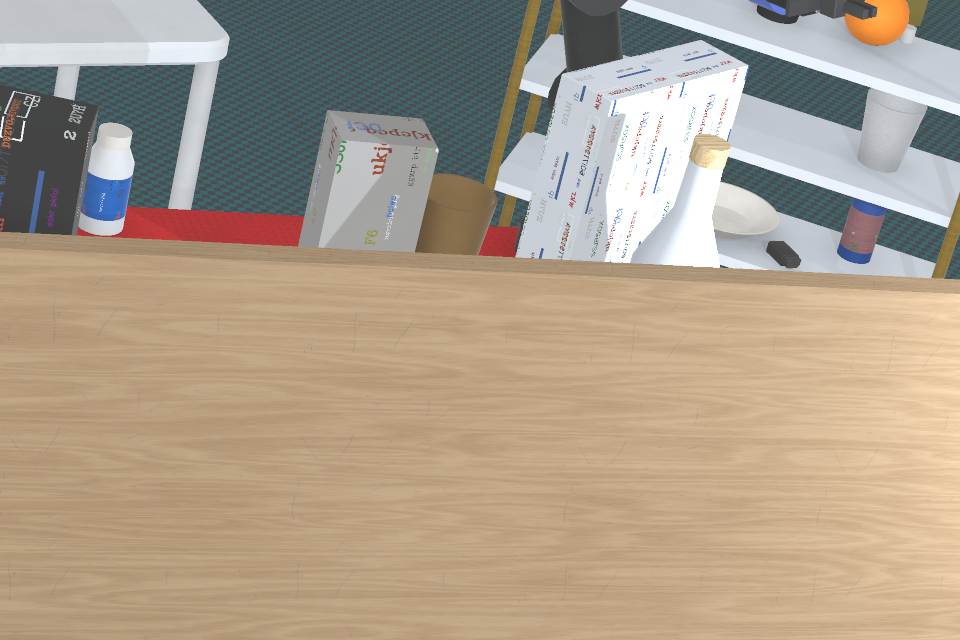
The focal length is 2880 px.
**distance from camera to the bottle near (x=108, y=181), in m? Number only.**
2.6

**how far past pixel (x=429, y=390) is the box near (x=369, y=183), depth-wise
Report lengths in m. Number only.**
0.7

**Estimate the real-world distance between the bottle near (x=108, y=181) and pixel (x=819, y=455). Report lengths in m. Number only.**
0.9

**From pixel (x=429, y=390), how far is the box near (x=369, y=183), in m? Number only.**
0.7

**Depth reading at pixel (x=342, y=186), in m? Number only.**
2.5

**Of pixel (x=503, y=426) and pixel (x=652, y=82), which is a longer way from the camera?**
pixel (x=652, y=82)

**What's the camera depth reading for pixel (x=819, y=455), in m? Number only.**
1.9

